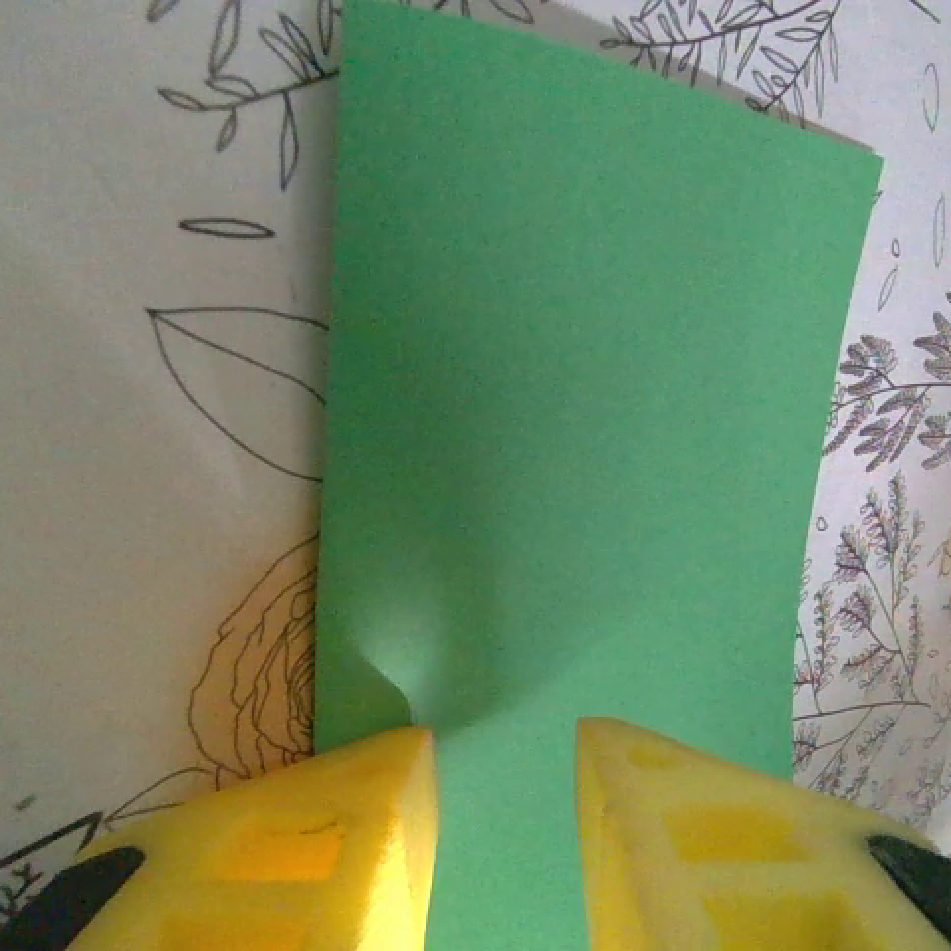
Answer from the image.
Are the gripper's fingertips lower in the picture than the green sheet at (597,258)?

yes

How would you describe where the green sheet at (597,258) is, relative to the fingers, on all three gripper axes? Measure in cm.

right 1.1, up 5.5, forward 2.3

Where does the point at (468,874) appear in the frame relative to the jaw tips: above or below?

below

